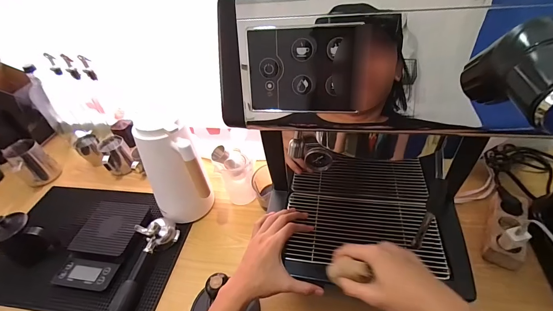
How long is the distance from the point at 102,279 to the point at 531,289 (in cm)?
79.4

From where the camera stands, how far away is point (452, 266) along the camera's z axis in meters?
0.410

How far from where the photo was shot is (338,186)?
0.540 meters

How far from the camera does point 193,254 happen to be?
23.99 inches

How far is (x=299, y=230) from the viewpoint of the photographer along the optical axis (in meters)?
0.456

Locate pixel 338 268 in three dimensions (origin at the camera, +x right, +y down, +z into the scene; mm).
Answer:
(85, 154, 385)

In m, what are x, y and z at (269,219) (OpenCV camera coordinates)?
(-0.012, 0.108, 0.473)

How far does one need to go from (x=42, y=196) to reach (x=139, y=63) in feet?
1.522

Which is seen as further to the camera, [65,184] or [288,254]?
[65,184]

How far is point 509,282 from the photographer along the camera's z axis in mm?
510

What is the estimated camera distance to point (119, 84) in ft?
2.768

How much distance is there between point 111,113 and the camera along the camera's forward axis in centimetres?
85.9

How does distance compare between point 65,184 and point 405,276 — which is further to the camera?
point 65,184

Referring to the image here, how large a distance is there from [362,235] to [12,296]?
2.476 ft

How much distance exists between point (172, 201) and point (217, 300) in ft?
0.959

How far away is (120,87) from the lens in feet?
2.779

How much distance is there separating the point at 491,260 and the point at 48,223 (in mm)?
1008

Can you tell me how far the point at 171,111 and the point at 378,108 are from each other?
75.4 centimetres

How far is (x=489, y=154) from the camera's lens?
24.95 inches

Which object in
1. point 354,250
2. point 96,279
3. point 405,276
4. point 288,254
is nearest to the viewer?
point 405,276

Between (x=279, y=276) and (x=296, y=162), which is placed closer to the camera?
(x=279, y=276)

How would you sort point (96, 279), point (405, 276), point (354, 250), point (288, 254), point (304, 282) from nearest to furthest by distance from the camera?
point (405, 276)
point (354, 250)
point (304, 282)
point (288, 254)
point (96, 279)

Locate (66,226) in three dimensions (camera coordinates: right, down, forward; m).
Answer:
(-0.552, 0.187, 0.743)
